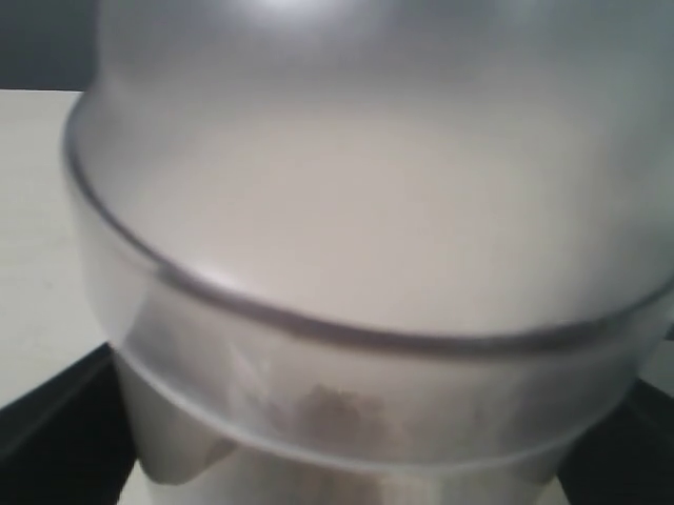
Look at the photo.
[request] Give me the range from the camera to the surface at column 67, row 288. Give it in cm. Leave out the unit.
[reply] 25.1
[request] Give me the range from the camera to the surface at column 16, row 227. Give it in cm. Leave out the unit.
[reply] 28.1
[request] Give me the range from the camera to the surface at column 20, row 310. Give it in cm. Leave out the unit.
[reply] 23.6
